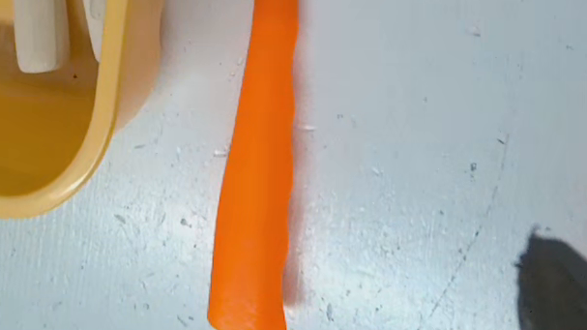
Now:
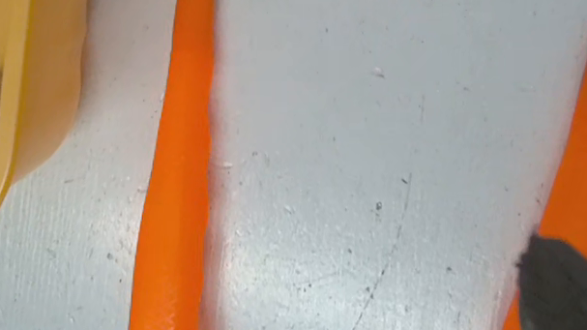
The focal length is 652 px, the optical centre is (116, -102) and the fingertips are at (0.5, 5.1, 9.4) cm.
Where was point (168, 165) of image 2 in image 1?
[250, 130]
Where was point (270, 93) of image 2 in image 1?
[357, 55]
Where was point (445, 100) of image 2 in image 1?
[546, 58]
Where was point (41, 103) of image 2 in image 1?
[129, 65]
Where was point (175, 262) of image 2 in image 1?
[258, 227]
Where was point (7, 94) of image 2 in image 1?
[107, 57]
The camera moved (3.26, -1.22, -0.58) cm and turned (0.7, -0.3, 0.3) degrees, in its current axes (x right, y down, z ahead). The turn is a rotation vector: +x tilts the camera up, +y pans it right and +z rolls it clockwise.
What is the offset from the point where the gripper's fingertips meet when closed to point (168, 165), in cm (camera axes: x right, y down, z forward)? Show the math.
Same point in image 1: (250, 130)
Lens distortion: small
Corrected for the turn = (250, 130) rotated by (-0.7, 0.3, -0.3) degrees = (255, 139)
Parallax in x = 255 - 168 = 87 px
Pixels from centre = 255 - 116 = 139 px
Depth = (focal length * move right - pixels from centre * move ahead) / parallax = (652 * 3.26 - 139 * (-0.58)) / 87 = (2125.52 - (-80.62)) / 87 = 2206.14 / 87 = 25.4 cm
Right of the camera ≈ 2.0 cm
Down from the camera ≈ 9.7 cm
Offset = (right, down, depth) - fingertips = (2.0, 9.7, 25.4) - (0.5, 5.1, 9.4) = (1.5, 4.6, 16.0) cm
Is that point where the fingertips would close? no
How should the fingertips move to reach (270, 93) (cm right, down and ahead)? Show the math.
Same point in image 1: (357, 55)
Lens distortion: small
Corrected for the turn = (357, 55) rotated by (-0.7, 0.3, -0.3) degrees = (362, 62)
Parallax in x = 362 - 270 = 92 px
Pixels from centre = 362 - 116 = 246 px
Depth = (focal length * move right - pixels from centre * move ahead) / parallax = (652 * 3.26 - 246 * (-0.58)) / 92 = (2125.52 - (-142.68)) / 92 = 2268.2 / 92 = 24.7 cm
Right of the camera ≈ 5.8 cm
Down from the camera ≈ 6.9 cm
Offset = (right, down, depth) - fingertips = (5.8, 6.9, 24.7) - (0.5, 5.1, 9.4) = (5.3, 1.8, 15.3) cm
Is that point where the fingertips would close? no
